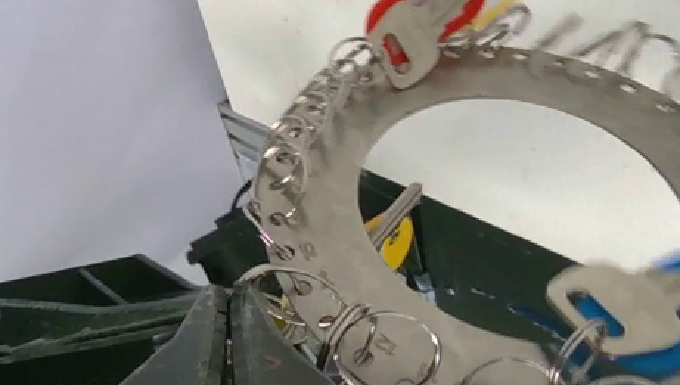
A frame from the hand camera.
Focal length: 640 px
[request] Check whether the distance from the camera to the spot at pixel 14,21 is below 42 centimeters. (yes/no)
[reply] No.
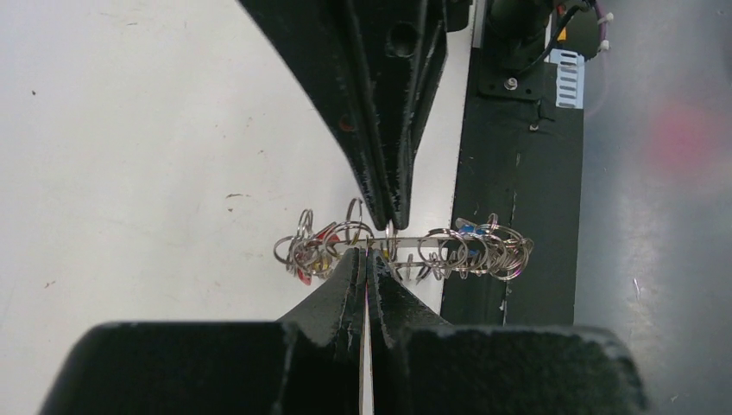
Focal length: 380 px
[request] Check whether the distance from the camera to the spot at pixel 66,377 is below 7 centimeters. (yes/no)
[reply] Yes.
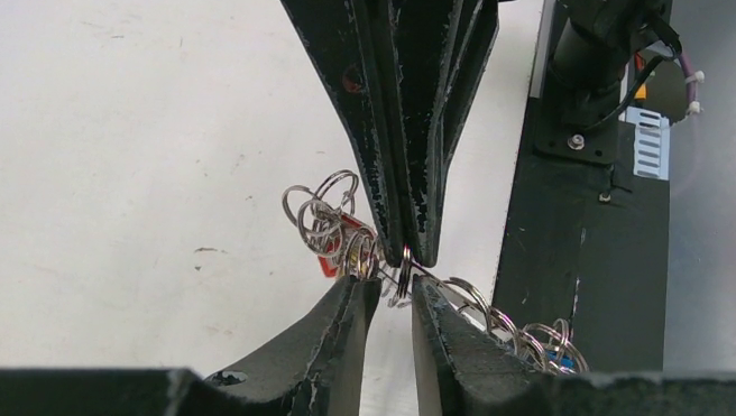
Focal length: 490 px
[request] Check whether the distance from the camera to the spot at pixel 677,367 is below 60 centimeters. (yes/no)
[reply] Yes.
